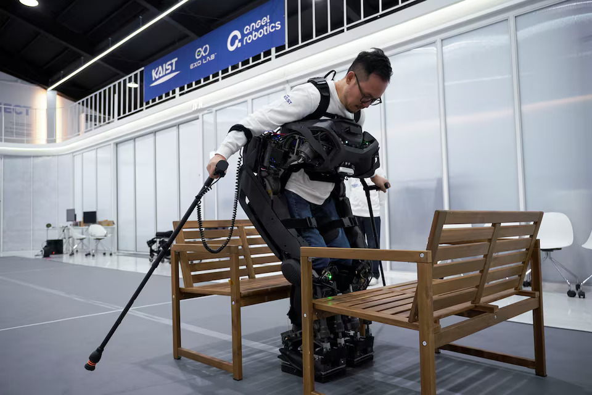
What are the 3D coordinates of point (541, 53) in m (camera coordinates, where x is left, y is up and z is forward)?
(-2.62, 1.54, 4.57)

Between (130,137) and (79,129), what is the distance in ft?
12.6

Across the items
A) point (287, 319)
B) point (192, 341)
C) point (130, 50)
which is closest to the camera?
point (192, 341)

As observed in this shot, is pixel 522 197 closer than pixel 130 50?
Yes

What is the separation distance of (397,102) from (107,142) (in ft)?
30.8

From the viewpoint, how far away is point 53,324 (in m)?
3.17

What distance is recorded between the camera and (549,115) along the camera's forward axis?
14.7 ft

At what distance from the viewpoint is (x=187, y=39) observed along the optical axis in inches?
475

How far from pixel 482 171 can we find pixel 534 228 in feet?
10.7

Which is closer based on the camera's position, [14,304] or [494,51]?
[14,304]

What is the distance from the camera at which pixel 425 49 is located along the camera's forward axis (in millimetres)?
5453

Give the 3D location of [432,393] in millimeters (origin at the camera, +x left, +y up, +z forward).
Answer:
(-397, -570, 1245)

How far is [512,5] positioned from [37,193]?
14.7m

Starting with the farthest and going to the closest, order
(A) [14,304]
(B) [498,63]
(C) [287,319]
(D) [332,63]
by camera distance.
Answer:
(D) [332,63] → (B) [498,63] → (A) [14,304] → (C) [287,319]

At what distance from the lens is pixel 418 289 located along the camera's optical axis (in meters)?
1.29

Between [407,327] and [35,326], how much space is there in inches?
114

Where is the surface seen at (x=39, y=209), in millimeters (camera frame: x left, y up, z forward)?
(8498, -399, 14195)

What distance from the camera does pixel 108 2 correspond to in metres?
11.1

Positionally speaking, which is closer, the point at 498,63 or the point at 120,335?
the point at 120,335

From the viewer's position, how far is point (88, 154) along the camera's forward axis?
13.3m

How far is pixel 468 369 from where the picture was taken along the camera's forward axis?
2.03m

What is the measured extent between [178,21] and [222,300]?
8.82 metres

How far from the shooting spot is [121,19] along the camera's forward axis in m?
11.7
